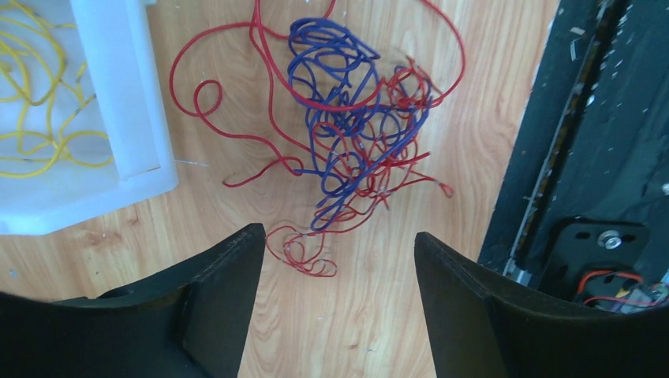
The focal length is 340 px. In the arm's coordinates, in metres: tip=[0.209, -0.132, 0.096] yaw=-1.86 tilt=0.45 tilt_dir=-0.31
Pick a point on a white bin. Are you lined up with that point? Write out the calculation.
White bin: pixel (52, 200)
Spot straight below the gripper: (340, 167)
Error right in the image ≈ -0.136 m
Error up in the image ≈ 0.008 m, after correcting for the viewing angle (in raw pixels, the point is below the landing spot)
Image right, in the arm's axes = (cos(yaw), sin(yaw)) = (cos(-1.86), sin(-1.86)) = (-0.285, -0.958)
Image up, in the arm's axes = (-sin(yaw), cos(yaw)) = (0.958, -0.285)
Move = error right · image right + error up · image up = -0.136 · (-0.285, -0.958) + 0.008 · (0.958, -0.285) = (0.046, 0.128) m
Goal = tip + move = (0.209, -0.132) + (0.046, 0.128) = (0.255, -0.004) m
Distance to move = √(0.046² + 0.128²) = 0.136 m
Lined up (within 0.02 m)? 0.136 ≥ 0.02, so no
